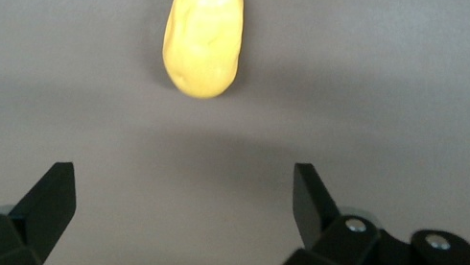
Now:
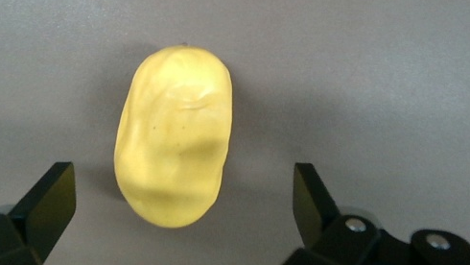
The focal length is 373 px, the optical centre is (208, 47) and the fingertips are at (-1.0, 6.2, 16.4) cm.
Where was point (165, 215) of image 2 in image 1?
[199, 86]
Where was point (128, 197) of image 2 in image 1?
[173, 76]
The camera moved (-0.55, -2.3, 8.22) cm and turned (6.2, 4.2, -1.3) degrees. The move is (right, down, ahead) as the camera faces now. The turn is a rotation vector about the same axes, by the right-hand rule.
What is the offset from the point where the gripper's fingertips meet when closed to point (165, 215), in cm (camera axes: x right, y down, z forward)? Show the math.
Match in image 1: (199, 86)
Lens distortion: small
Without the rotation = (199, 86) rotated by (-6.2, -4.2, 1.3) degrees = (170, 127)
Shift in y = 127 - 215 = -88 px
Pixels from centre = 127 - 47 = 80 px
Depth = (focal length * move down - pixels from centre * move ahead) / shift = (373 * (-2.3) - 80 * 8.22) / (-88) = (-857.9 - 657.6) / (-88) = -1515.5 / (-88) = 17.2 cm
Right of the camera = (x - centre x) * depth / focal length = (165 - 208) * 17.2 / 373 = -2.0 cm
Down from the camera = (y - centre y) * depth / focal length = (215 - 47) * 17.2 / 373 = 7.7 cm
Offset = (right, down, depth) - fingertips = (-2.0, 7.7, 17.2) - (-1.0, 6.2, 16.4) = (-1.0, 1.5, 0.8) cm
Between the fingers? maybe
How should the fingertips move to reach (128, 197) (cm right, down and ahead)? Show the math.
Match in image 1: (173, 76)
Lens distortion: small
Without the rotation = (173, 76) rotated by (-6.2, -4.2, 1.3) degrees = (143, 116)
Shift in y = 116 - 197 = -81 px
Pixels from centre = 116 - 47 = 69 px
Depth = (focal length * move down - pixels from centre * move ahead) / shift = (373 * (-2.3) - 69 * 8.22) / (-81) = (-857.9 - 567.18) / (-81) = -1425.08 / (-81) = 17.6 cm
Right of the camera = (x - centre x) * depth / focal length = (128 - 208) * 17.6 / 373 = -3.8 cm
Down from the camera = (y - centre y) * depth / focal length = (197 - 47) * 17.6 / 373 = 7.1 cm
Offset = (right, down, depth) - fingertips = (-3.8, 7.1, 17.6) - (-1.0, 6.2, 16.4) = (-2.8, 0.9, 1.2) cm
Between the fingers? maybe
